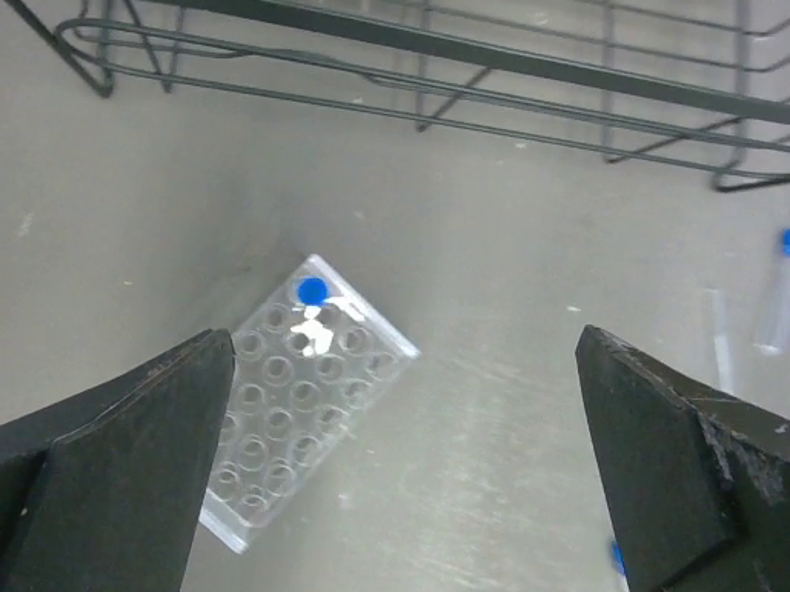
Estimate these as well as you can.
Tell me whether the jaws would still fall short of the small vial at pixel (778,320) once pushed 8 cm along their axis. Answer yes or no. yes
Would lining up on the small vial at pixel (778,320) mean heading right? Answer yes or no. yes
